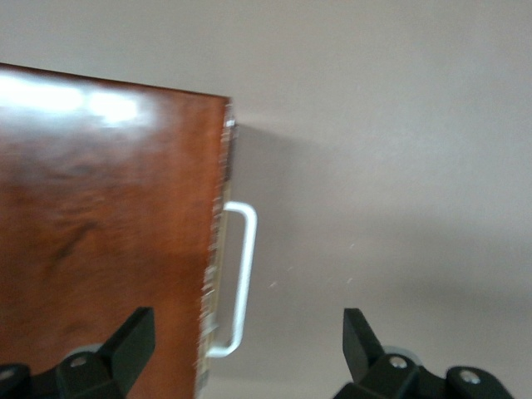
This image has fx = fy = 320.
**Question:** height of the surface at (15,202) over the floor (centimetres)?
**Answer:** 21.4 cm

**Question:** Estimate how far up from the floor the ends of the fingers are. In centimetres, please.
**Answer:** 32.8 cm

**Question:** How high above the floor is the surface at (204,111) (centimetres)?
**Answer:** 21.6 cm

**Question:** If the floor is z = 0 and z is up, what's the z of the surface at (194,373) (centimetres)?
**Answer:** 21.6 cm

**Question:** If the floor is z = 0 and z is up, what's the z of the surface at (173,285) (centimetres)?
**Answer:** 21.6 cm

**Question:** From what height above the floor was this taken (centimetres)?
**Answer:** 48.2 cm

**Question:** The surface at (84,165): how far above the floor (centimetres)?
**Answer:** 21.5 cm

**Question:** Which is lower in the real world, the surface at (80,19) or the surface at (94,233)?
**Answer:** The surface at (80,19)

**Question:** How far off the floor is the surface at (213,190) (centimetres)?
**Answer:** 21.5 cm

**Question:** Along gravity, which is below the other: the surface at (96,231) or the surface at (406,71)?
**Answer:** The surface at (406,71)

